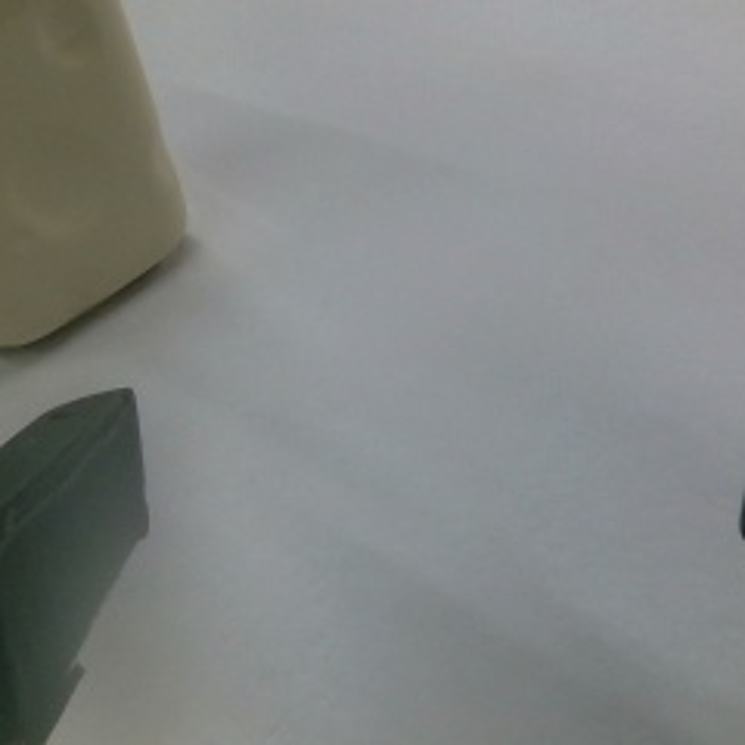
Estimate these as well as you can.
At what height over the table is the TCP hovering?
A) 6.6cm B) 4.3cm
B) 4.3cm
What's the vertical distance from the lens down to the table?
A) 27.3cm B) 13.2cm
B) 13.2cm
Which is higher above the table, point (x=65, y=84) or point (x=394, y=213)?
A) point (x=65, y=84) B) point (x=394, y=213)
A) point (x=65, y=84)
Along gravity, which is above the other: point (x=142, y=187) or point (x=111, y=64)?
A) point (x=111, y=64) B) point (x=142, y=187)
A) point (x=111, y=64)
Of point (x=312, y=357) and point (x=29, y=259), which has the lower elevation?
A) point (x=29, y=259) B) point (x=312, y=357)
B) point (x=312, y=357)
